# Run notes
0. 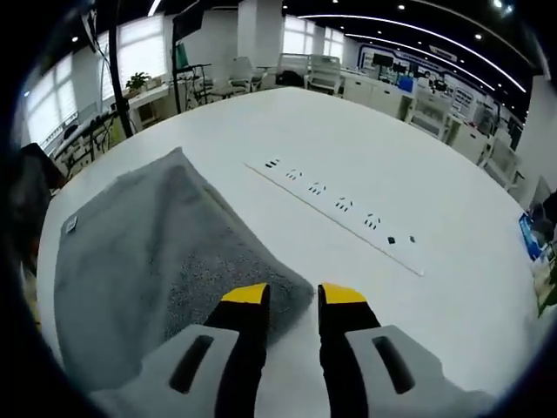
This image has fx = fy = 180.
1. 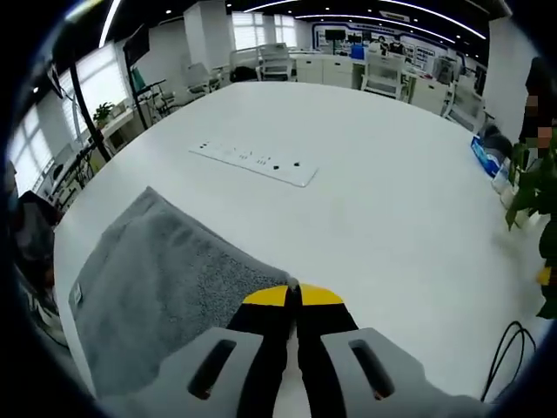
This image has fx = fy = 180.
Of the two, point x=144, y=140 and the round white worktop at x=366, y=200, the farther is point x=144, y=140.
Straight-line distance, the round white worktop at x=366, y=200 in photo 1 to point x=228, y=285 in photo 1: 0.21 m.
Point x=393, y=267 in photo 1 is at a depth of 0.18 m.
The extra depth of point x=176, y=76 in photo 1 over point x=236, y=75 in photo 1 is 0.87 m.
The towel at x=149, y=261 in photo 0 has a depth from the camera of 0.16 m.
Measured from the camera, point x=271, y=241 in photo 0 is 0.20 m away.
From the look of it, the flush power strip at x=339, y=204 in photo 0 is 0.24 m from the camera.
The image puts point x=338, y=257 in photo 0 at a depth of 0.18 m.
